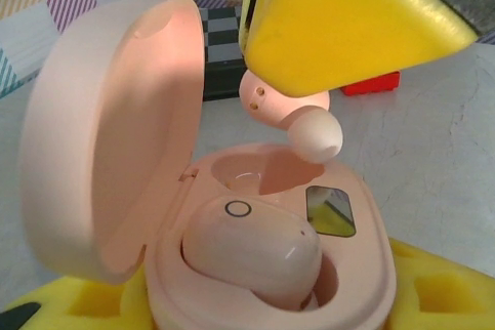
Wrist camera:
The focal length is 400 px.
Comparing how far the pink earbud at column 311, row 131 and the open charging case at column 362, row 292 are from the camera, the farther is the pink earbud.
Comparing the seated earbud at column 249, row 254 with the held earbud at column 295, row 118, the nearer to the camera is the seated earbud.
The distance between the camera and the empty well at column 245, row 169 comes out to 0.092 meters.
Straight-line distance, the pink earbud at column 311, row 131 to the empty well at column 245, row 169: 0.017 meters.
